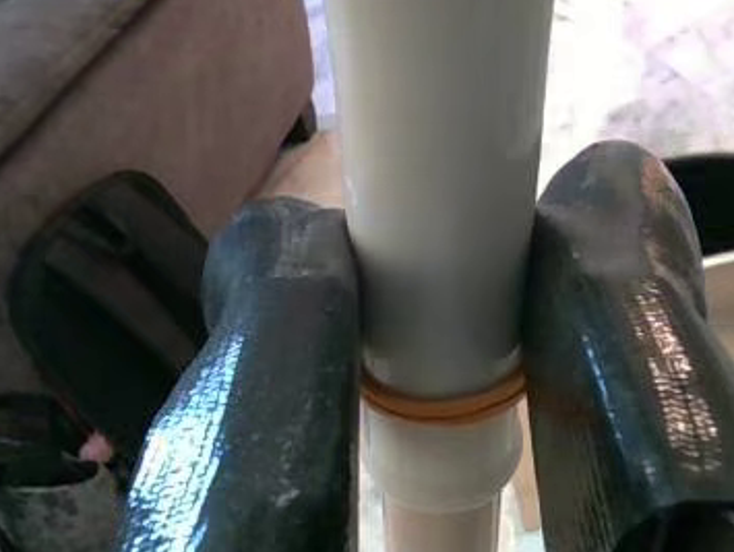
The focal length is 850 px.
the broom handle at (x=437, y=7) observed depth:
6.7 centimeters
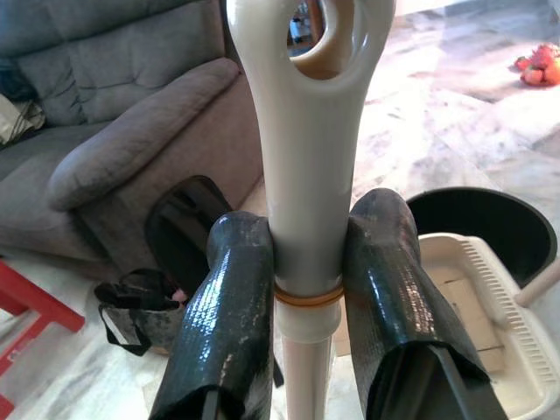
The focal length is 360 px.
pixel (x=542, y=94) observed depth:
138.2 centimeters
